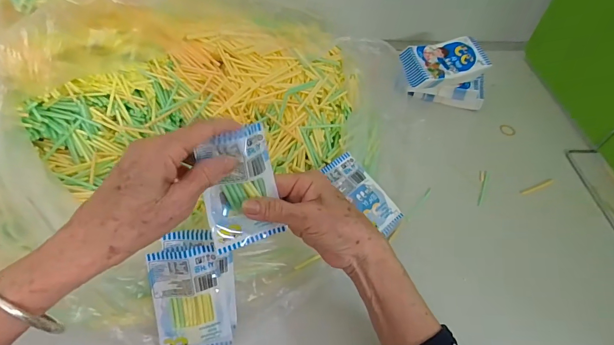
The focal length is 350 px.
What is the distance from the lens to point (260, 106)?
0.472 m

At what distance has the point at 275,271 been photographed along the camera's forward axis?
35.8cm

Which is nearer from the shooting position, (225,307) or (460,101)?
(225,307)

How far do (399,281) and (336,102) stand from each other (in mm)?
289

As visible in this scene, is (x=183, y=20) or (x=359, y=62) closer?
(x=183, y=20)

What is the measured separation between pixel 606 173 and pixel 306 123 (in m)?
0.418

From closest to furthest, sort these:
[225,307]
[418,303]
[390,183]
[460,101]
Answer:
[418,303], [225,307], [390,183], [460,101]

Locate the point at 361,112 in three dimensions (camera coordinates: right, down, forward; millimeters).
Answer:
(75, -83, 486)

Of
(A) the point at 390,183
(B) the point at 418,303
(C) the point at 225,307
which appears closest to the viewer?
(B) the point at 418,303

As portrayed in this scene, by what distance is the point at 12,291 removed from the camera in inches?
7.55

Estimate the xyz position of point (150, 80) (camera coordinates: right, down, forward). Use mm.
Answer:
(-213, -126, 478)

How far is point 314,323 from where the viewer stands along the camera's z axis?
1.184ft

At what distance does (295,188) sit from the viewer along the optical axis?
309 mm

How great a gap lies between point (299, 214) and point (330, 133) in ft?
0.690

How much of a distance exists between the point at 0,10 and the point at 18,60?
0.120 meters

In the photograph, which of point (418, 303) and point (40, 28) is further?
point (40, 28)

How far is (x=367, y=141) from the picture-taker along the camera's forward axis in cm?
47.8

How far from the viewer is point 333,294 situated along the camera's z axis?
1.202 feet

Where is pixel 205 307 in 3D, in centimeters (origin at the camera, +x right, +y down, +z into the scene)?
(-9.6, 12.8, 33.1)

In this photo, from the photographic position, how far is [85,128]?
1.409 feet

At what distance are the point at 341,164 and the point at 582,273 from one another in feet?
1.246

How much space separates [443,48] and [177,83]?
39.4 centimetres

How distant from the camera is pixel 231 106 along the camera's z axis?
470 mm
